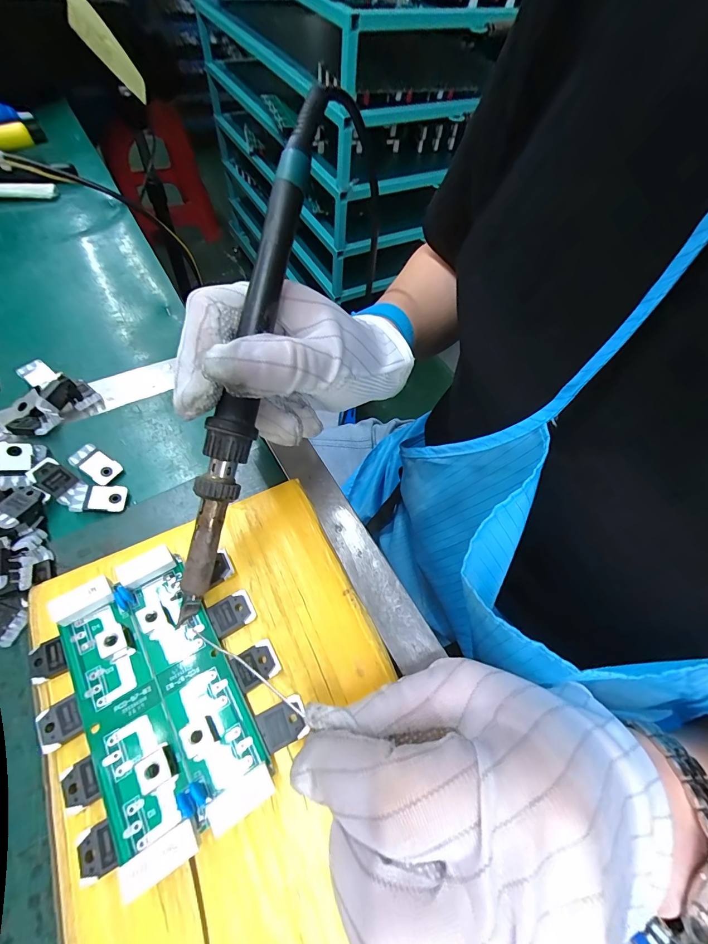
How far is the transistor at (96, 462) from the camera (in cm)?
22.4
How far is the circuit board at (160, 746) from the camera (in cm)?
15.3
